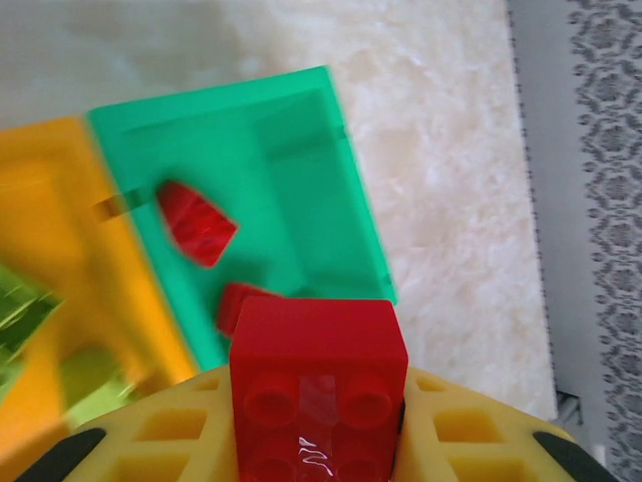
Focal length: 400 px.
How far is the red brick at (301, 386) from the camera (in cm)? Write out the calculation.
Actual span: about 3.0 cm
Edges: (232, 386), (404, 386)
Apparent span = 404 - 232 = 172 px
Depth = focal length * actual span / apparent span = 400 * 3.0 / 172 = 7.0 cm
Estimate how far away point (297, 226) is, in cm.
27.1
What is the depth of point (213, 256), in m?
0.23
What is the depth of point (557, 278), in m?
0.56
